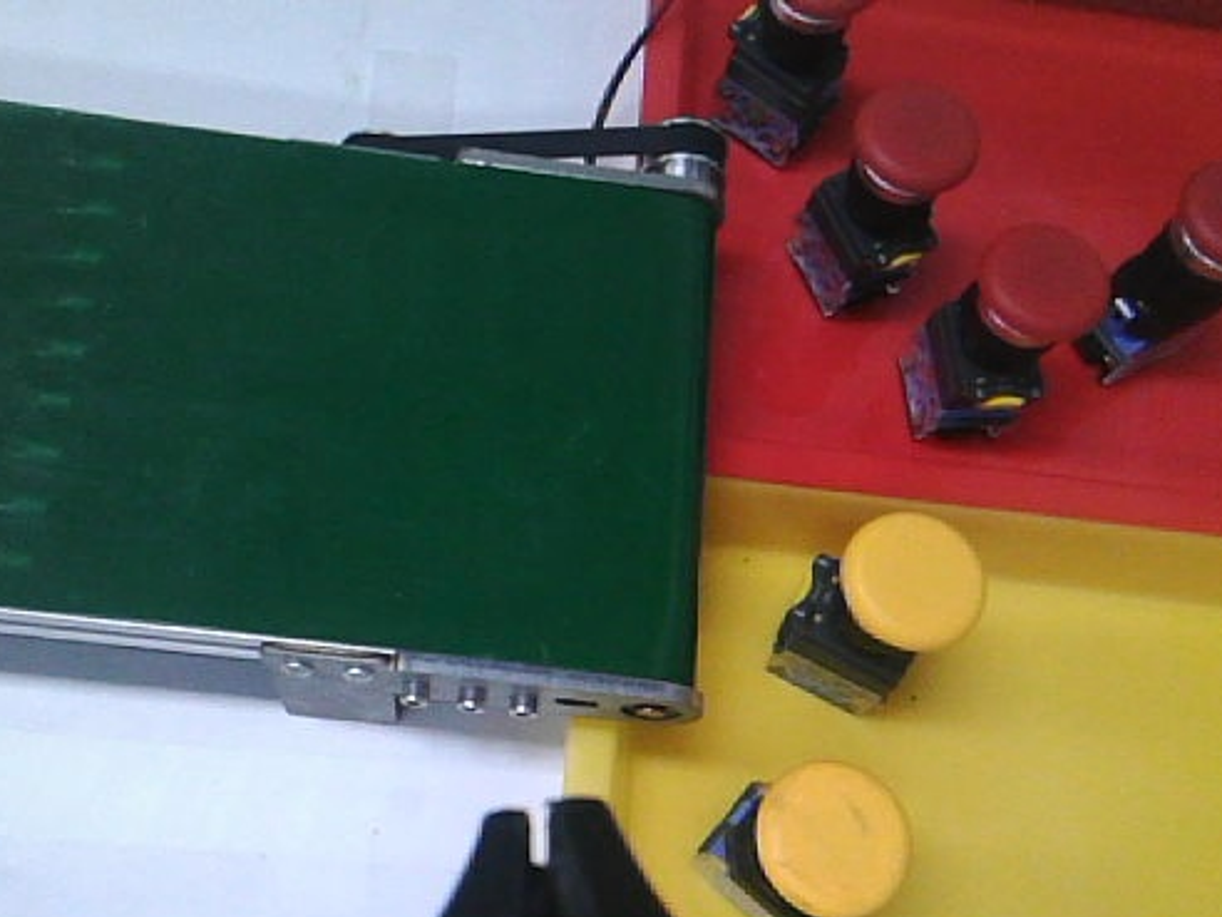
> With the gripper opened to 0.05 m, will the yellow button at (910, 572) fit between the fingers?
Yes.
